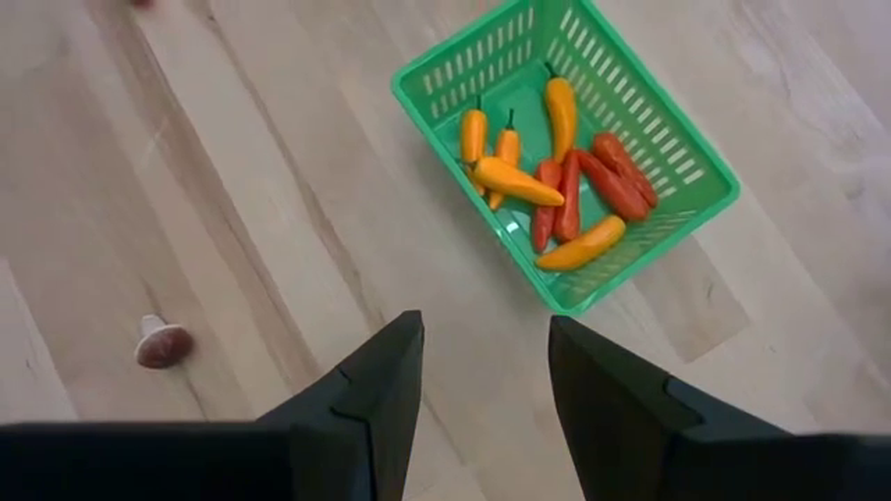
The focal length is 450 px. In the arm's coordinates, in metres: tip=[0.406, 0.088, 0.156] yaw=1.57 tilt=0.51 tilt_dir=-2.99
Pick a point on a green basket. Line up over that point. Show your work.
Green basket: pixel (487, 63)
Going straight down, the gripper lands at: (490, 323)
Offset right in the image ≈ -0.001 m
Offset up in the image ≈ 0.148 m
Image right, in the arm's axes = (cos(yaw), sin(yaw)) = (cos(1.57), sin(1.57)) = (0.001, 1.000)
Image up, in the arm's axes = (-sin(yaw), cos(yaw)) = (-1.000, 0.001)
Move = offset right × image right + offset up × image up = -0.001 × (0.001, 1.000) + 0.148 × (-1.000, 0.001) = (-0.148, -0.001) m
Goal = tip + move = (0.406, 0.088) + (-0.148, -0.001) = (0.258, 0.087) m
Distance to move = √((-0.148)² + (-0.001)²) = 0.148 m
Lined up before the move (within 0.02 m)? 0.148 ≥ 0.02, so no
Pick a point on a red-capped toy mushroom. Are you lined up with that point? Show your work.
Red-capped toy mushroom: pixel (164, 347)
Going straight down, the gripper lands at: (490, 323)
Offset right in the image ≈ -0.180 m
Offset up in the image ≈ -0.015 m
Image right, in the arm's axes = (cos(yaw), sin(yaw)) = (cos(1.57), sin(1.57)) = (0.001, 1.000)
Image up, in the arm's axes = (-sin(yaw), cos(yaw)) = (-1.000, 0.001)
Move = offset right × image right + offset up × image up = -0.180 × (0.001, 1.000) + (-0.015) × (-1.000, 0.001) = (0.015, -0.180) m
Goal = tip + move = (0.406, 0.088) + (0.015, -0.180) = (0.421, -0.092) m
Distance to move = √(0.015² + (-0.180)²) = 0.181 m
Lined up (within 0.02 m)? 0.181 ≥ 0.02, so no
